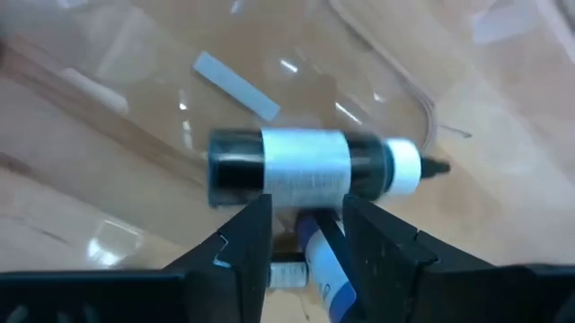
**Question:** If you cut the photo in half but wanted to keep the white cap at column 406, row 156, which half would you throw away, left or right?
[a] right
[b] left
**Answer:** b

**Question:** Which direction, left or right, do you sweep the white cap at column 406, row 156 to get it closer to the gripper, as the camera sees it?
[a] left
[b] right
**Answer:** a

